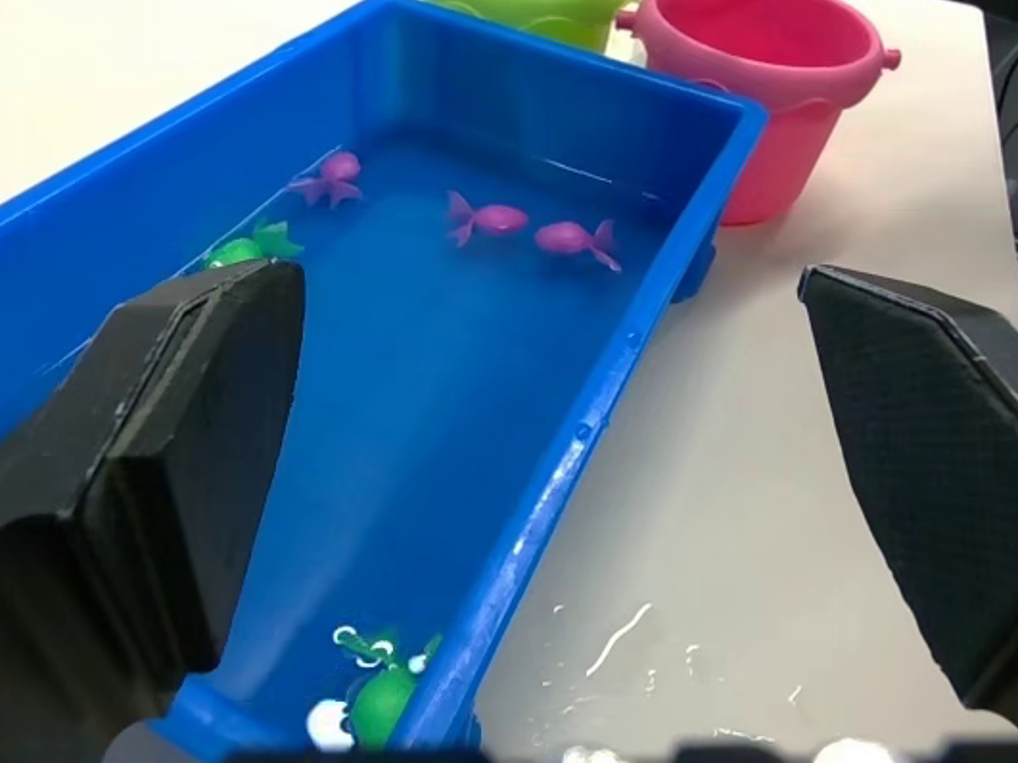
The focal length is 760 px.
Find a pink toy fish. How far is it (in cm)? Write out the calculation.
Pixel: (495, 217)
Endpoints: (449, 219), (528, 219)
Size in the image = 528 - 449 = 79 px
True size: about 3.6 cm
Depth = focal length * true size / size in the image = 760 * 3.6 / 79 = 34.6 cm
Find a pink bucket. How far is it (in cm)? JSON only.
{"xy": [777, 43], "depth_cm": 38.9}
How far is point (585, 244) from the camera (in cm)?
33.3
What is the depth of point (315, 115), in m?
0.335
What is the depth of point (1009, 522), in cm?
6.3
